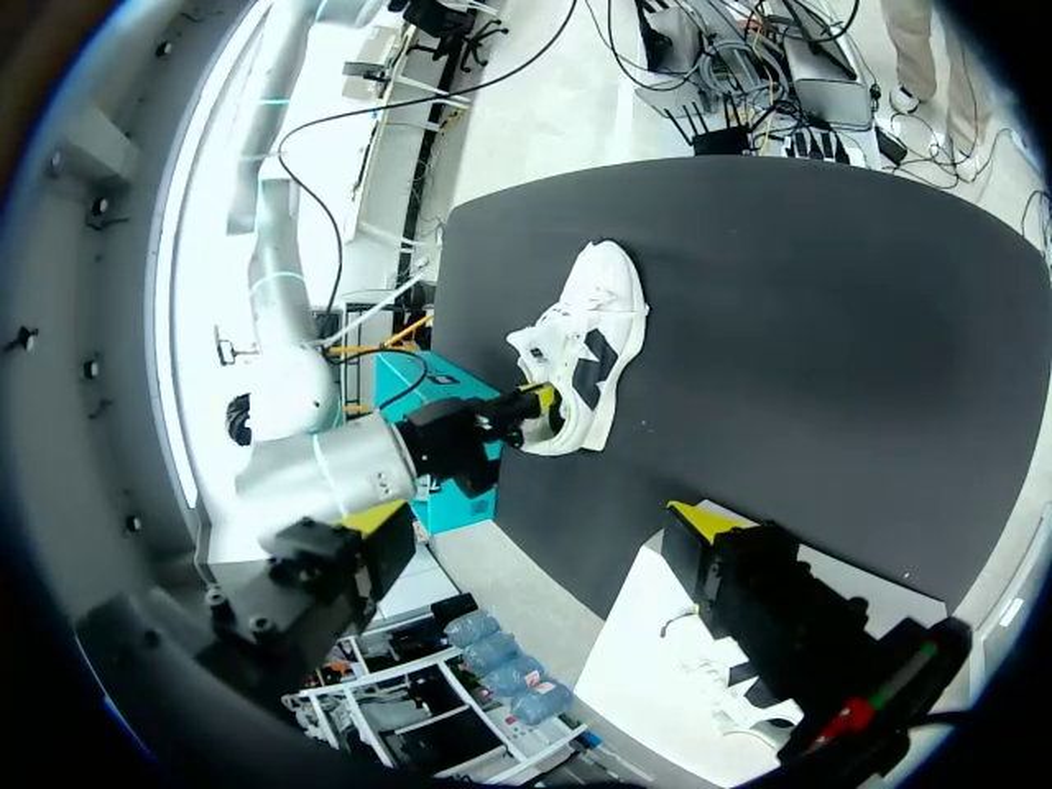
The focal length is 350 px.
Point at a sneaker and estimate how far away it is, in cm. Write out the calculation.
Location: (585, 337)
Endpoints: (533, 452), (611, 243)
Span in pixels = √((611 − 533)² + (452 − 243)²) = 223 px
Actual span ≈ 28.1 cm
Depth = focal length × actual span / span in pixels = 350 × 28.1 / 223 = 44.1 cm
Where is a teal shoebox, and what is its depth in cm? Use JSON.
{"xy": [444, 508], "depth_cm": 63.1}
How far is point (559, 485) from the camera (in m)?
0.560
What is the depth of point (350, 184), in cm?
244.8
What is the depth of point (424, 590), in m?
2.699
